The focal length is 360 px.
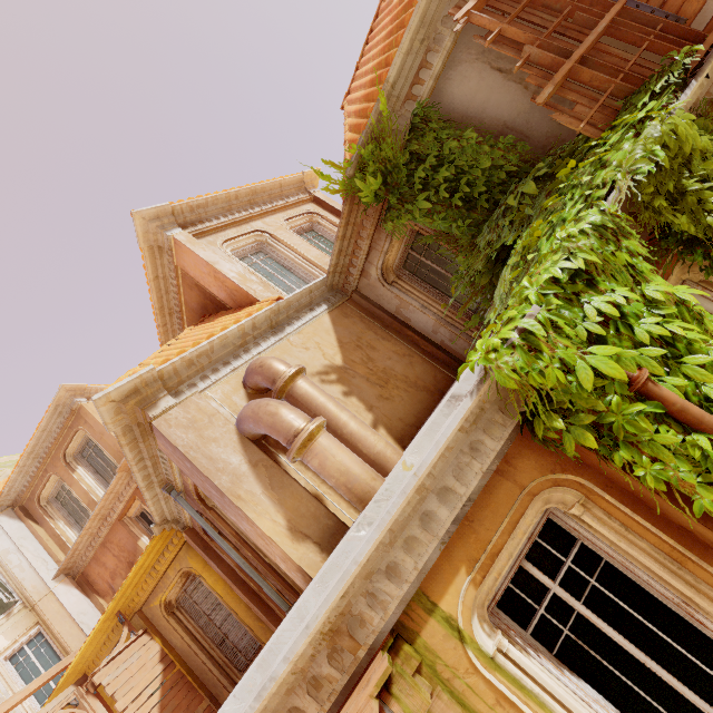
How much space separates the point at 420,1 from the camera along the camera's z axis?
212 inches

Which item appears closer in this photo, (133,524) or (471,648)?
(471,648)

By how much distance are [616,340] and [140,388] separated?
602cm

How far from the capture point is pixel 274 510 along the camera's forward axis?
4957 mm

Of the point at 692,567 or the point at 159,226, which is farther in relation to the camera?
the point at 159,226

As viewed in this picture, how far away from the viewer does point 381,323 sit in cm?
852

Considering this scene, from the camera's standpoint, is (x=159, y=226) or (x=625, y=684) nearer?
(x=625, y=684)

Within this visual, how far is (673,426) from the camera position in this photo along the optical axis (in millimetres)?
2750

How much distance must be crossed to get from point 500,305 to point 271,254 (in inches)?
291

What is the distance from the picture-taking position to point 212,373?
20.7 feet

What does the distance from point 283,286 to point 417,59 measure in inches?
213

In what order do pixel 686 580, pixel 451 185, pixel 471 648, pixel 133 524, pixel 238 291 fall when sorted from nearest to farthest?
pixel 471 648, pixel 686 580, pixel 451 185, pixel 238 291, pixel 133 524

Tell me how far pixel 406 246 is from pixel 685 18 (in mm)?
4883

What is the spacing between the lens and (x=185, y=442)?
207 inches

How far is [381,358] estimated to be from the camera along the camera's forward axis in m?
7.75

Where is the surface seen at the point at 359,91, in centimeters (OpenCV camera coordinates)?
(6, -564, 760)

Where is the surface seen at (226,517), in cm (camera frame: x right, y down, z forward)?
(-260, 323, 715)

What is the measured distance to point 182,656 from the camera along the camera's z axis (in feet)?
31.6

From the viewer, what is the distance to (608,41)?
16.5ft

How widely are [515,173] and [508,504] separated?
16.6 feet

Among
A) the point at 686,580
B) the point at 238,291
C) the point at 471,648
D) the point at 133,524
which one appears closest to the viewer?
the point at 471,648

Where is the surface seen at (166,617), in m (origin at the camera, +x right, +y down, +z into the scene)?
(-5.23, 7.20, 9.82)

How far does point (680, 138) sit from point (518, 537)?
4.03m
